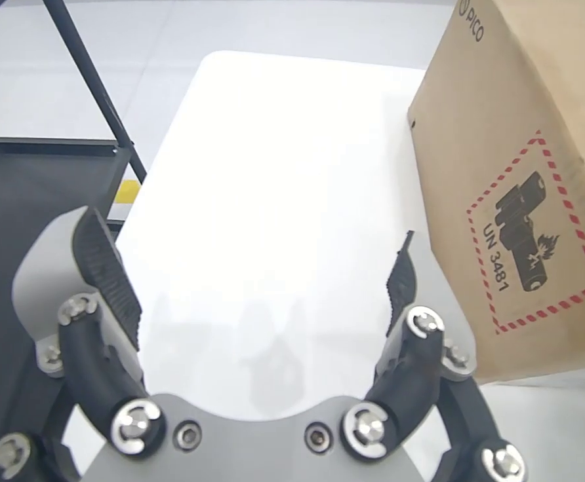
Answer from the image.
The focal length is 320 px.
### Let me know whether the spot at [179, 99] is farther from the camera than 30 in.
Yes

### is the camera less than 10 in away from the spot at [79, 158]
No

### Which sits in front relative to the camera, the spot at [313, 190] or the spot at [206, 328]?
The spot at [206, 328]

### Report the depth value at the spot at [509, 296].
Approx. 8 in

